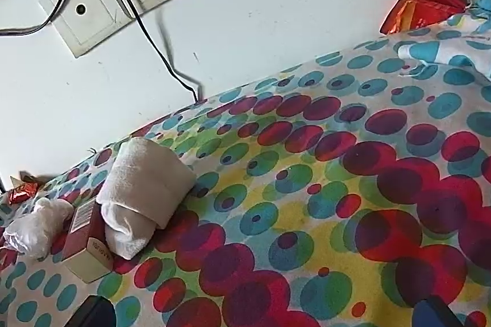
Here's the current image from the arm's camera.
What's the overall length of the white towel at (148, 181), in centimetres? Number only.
8
